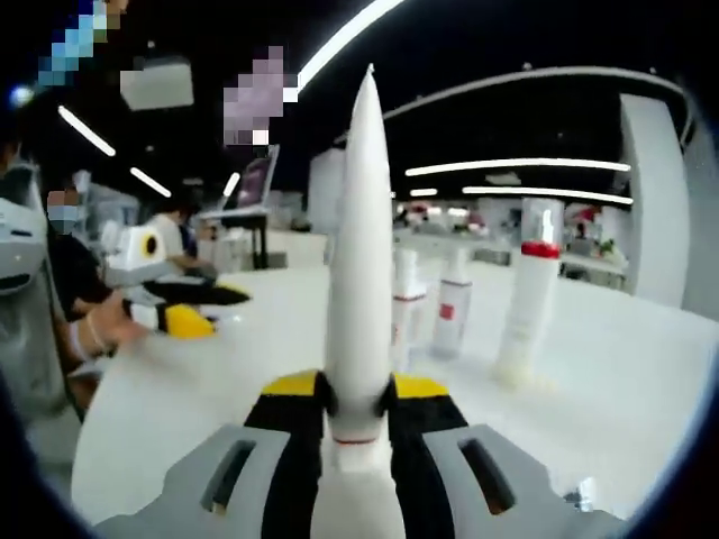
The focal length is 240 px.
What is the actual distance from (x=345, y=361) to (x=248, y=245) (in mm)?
1880

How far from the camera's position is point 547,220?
0.149 meters

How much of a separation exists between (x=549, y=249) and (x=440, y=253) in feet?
8.814

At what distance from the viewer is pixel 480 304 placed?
412 mm

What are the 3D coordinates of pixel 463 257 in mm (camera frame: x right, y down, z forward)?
(105, -11, 221)

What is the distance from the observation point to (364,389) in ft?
0.283

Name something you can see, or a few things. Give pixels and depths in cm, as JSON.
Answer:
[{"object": "monitor", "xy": [254, 180], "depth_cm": 89.8}]

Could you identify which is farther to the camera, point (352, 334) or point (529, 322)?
point (529, 322)

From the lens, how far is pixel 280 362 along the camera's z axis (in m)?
0.233

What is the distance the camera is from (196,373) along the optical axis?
178 millimetres

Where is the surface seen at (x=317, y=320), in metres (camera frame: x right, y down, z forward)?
(-0.060, 0.079, 0.354)

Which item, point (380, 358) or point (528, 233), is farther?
point (528, 233)

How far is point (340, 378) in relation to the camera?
0.288 ft

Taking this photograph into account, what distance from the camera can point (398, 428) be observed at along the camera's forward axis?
0.218 feet

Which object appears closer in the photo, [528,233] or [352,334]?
[352,334]

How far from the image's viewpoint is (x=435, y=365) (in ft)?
0.725

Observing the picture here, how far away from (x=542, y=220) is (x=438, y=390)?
0.538ft

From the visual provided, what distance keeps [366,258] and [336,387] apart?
54 millimetres
